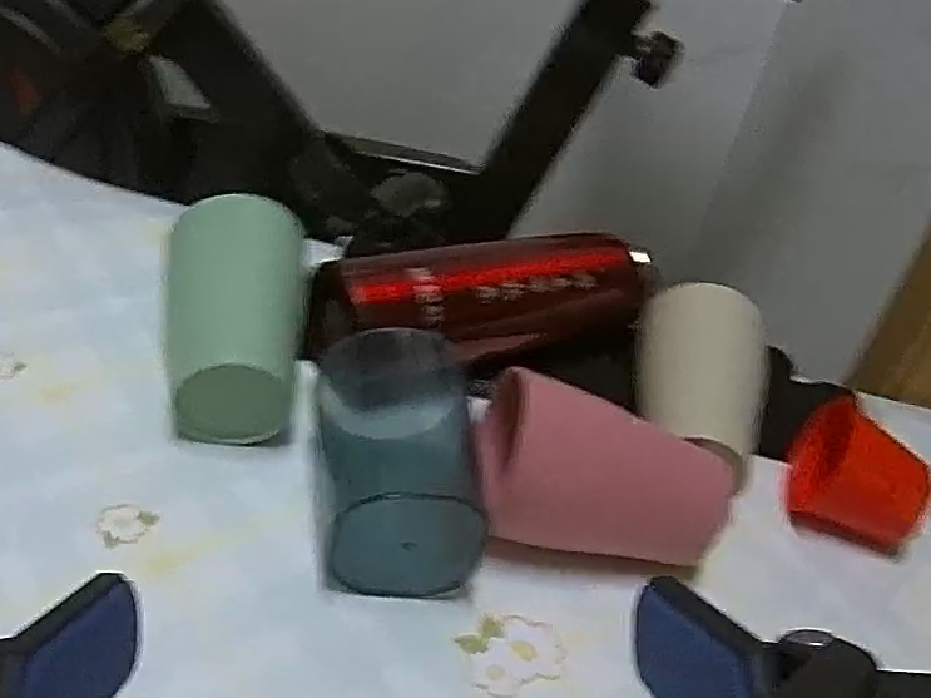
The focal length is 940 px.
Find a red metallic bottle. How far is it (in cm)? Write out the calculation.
Position in the image: (500, 298)
Endpoints: (472, 244), (485, 359)
Size in pixels = sqrt((485 - 472)^2 + (359 - 244)^2) = 116 px
Real size ≈ 5.7 cm
Distance from the camera = focal length * real size / size in pixels = 940 * 5.7 / 116 = 46.2 cm
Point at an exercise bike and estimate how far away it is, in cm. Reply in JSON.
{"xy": [55, 26], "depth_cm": 82.1}
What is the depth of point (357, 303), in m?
0.41
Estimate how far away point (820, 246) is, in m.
0.81
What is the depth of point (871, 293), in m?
0.68
